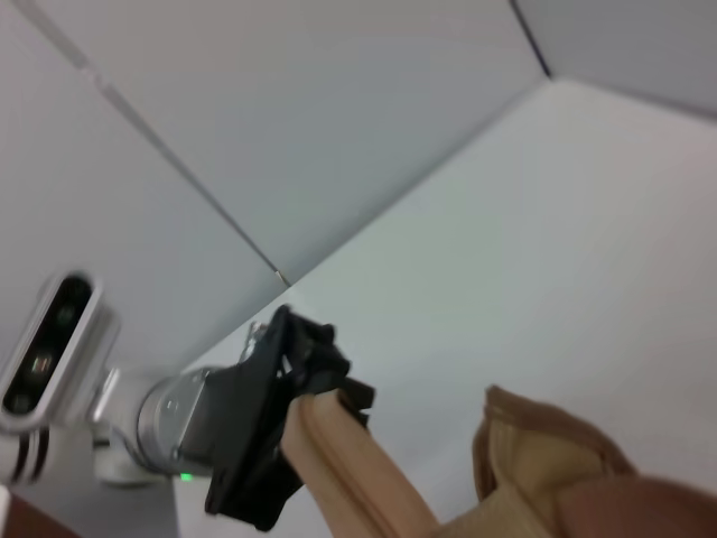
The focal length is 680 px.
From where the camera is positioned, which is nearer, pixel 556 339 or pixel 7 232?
pixel 556 339

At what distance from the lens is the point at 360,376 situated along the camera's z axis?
0.630m

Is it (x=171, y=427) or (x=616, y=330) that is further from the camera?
(x=616, y=330)

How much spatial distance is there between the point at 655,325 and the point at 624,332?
22 mm

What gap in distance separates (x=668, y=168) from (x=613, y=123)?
0.347 ft

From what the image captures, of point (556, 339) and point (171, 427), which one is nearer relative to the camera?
point (171, 427)

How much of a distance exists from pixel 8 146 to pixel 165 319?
247 millimetres

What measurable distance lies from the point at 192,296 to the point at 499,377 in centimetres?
40.0

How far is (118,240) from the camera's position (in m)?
0.730

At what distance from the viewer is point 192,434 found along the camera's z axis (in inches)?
14.08

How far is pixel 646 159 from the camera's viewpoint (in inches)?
24.33

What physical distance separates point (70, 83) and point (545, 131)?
48.5 centimetres

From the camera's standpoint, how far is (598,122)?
697 mm

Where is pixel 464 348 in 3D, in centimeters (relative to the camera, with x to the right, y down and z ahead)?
(8.4, 6.6, 58.1)

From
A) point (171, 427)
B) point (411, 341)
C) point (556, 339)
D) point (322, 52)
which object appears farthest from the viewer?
point (322, 52)

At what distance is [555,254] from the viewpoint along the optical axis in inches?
23.61

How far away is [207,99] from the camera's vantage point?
2.302ft

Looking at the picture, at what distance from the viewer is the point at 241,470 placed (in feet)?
0.933

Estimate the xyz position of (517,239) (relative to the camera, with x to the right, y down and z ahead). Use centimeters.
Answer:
(14.3, -3.0, 64.3)

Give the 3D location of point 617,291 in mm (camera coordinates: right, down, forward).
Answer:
(196, 17, 532)

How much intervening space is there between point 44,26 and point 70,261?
0.235 m

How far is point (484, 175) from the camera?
0.748 m

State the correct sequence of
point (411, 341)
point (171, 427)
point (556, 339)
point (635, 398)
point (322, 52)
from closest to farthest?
point (171, 427) → point (635, 398) → point (556, 339) → point (411, 341) → point (322, 52)
